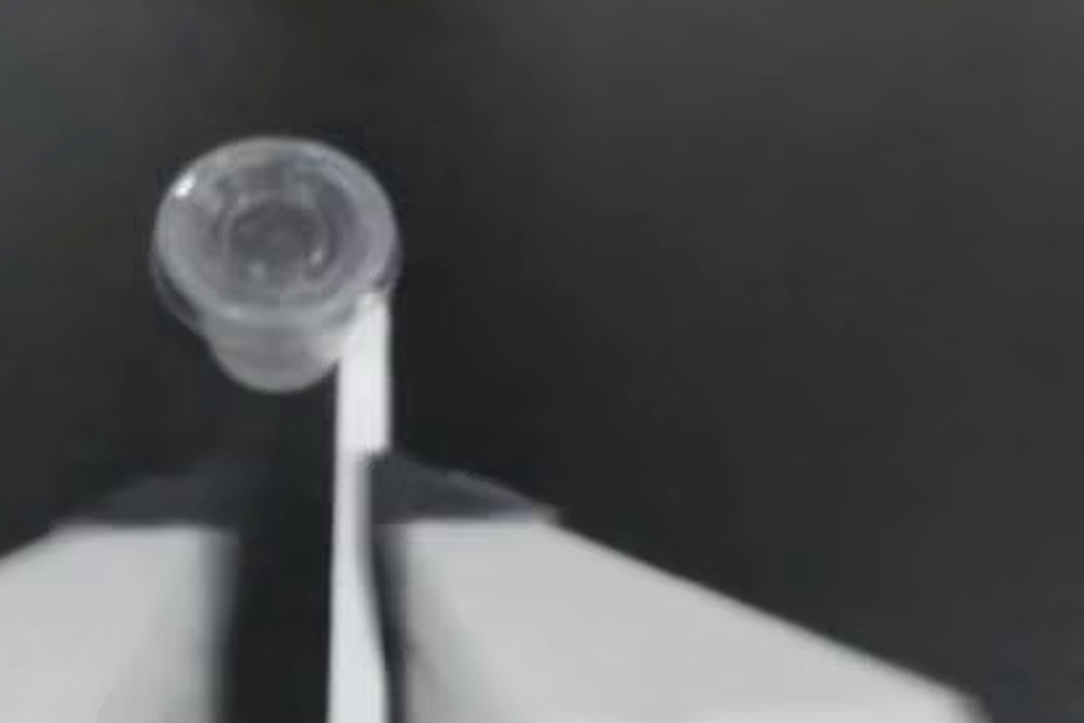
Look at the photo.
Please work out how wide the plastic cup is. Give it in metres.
Approx. 0.040 meters.
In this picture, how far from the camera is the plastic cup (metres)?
Approx. 0.292 meters.
